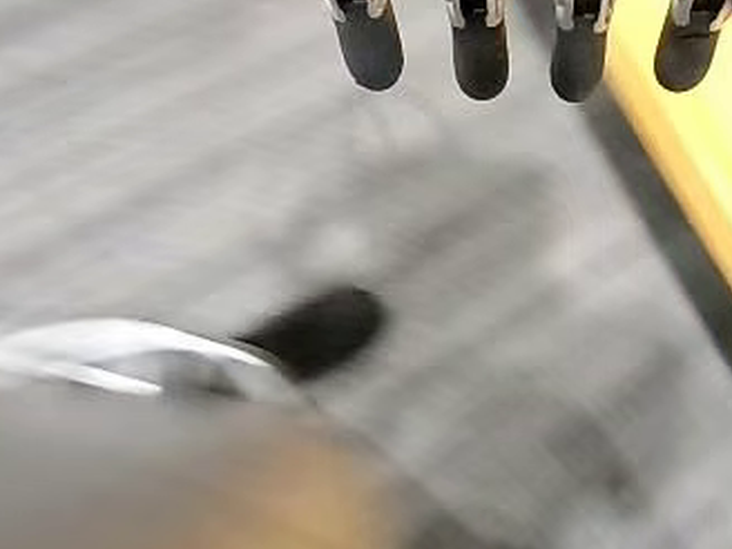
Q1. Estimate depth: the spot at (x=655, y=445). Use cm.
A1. about 58.5 cm

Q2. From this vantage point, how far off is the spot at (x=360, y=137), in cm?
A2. about 58.9 cm

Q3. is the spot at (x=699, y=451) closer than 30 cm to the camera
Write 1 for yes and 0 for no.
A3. 0

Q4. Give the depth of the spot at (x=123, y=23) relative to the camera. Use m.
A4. about 0.588 m

